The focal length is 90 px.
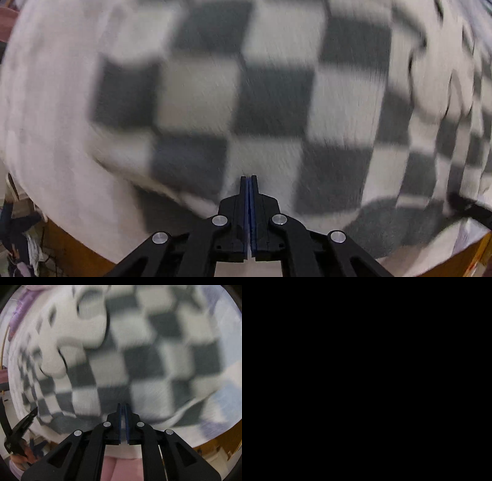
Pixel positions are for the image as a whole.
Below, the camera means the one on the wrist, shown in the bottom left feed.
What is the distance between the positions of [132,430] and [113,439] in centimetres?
1.9

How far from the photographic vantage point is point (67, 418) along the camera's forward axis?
0.168 metres

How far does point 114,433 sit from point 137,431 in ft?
0.069

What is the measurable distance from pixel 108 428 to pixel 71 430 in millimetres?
157

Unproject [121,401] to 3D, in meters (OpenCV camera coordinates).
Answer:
(0.001, 0.027, 0.132)

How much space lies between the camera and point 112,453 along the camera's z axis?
0.172 metres

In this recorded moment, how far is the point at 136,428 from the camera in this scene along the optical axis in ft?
0.256

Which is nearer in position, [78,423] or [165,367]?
[165,367]

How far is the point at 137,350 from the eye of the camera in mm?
108

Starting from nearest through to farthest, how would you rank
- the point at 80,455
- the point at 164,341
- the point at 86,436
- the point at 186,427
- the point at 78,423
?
the point at 80,455, the point at 86,436, the point at 164,341, the point at 186,427, the point at 78,423

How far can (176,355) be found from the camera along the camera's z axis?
100mm

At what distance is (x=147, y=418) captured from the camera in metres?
0.131

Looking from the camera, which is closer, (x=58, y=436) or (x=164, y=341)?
(x=164, y=341)

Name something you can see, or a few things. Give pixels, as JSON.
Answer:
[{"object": "purple cloth", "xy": [22, 309]}, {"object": "garment", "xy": [78, 330]}]

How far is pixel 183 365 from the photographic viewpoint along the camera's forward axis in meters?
0.101

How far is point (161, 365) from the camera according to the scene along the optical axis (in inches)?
4.26

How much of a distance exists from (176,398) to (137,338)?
0.318 ft

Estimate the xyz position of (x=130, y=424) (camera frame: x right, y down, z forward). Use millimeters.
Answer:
(10, 42, 85)
